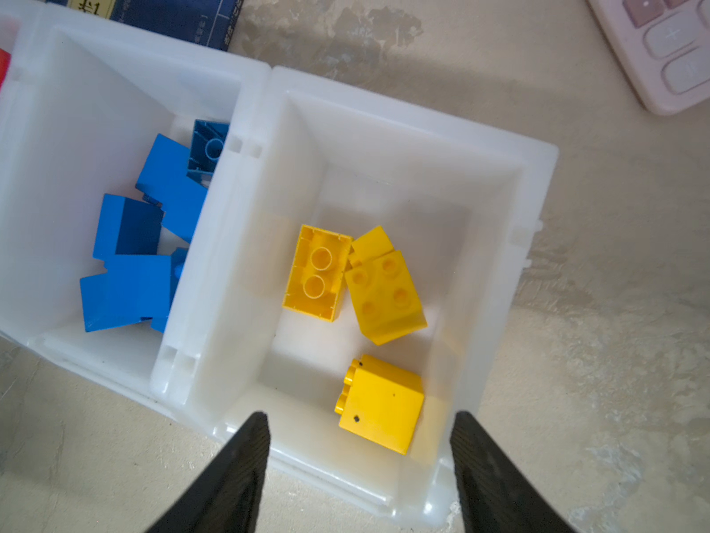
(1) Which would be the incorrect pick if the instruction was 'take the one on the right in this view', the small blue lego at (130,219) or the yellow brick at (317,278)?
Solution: The small blue lego.
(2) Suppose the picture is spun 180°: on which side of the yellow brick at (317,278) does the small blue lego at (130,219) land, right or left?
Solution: Right.
